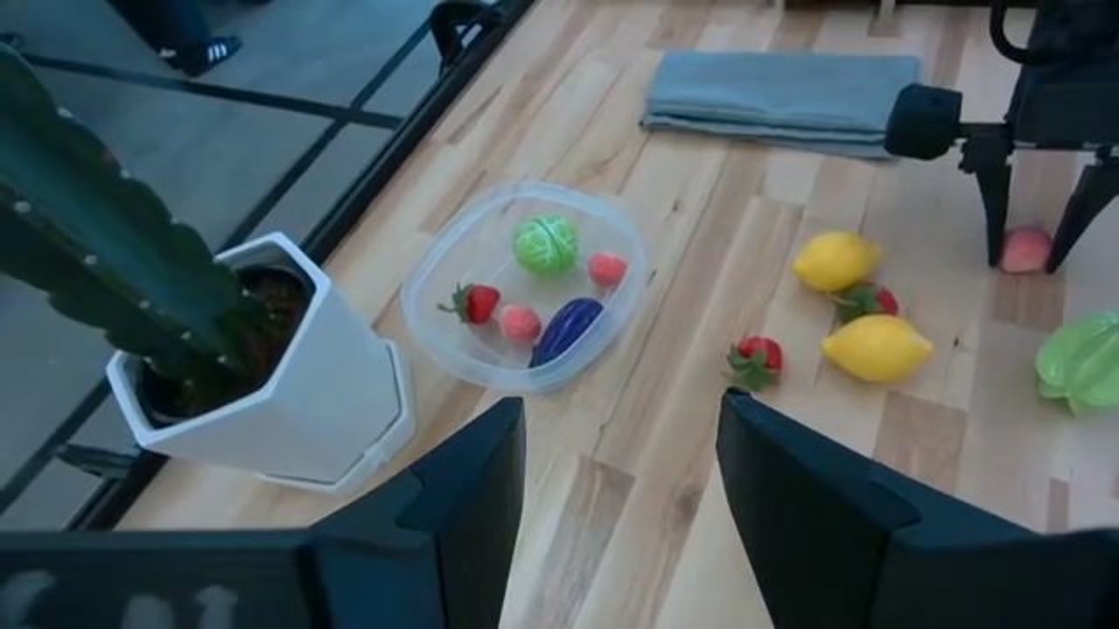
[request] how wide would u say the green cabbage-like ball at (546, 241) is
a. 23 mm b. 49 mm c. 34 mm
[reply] b.
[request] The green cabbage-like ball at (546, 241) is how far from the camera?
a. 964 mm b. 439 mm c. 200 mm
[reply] b.
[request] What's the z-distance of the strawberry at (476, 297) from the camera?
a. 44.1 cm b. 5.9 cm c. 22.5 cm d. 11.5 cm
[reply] a.
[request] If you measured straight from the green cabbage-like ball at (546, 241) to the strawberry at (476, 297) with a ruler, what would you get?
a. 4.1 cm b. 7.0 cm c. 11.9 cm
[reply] b.
